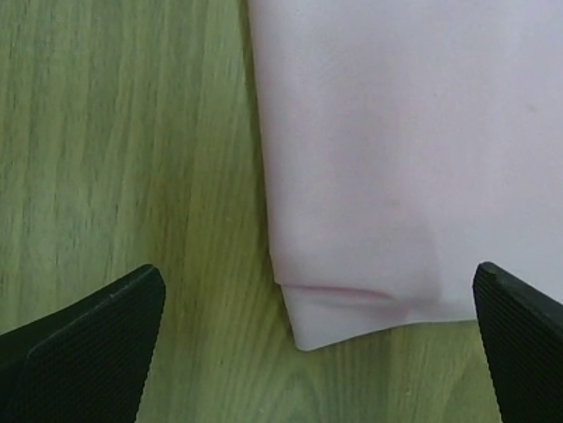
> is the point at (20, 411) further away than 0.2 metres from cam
No
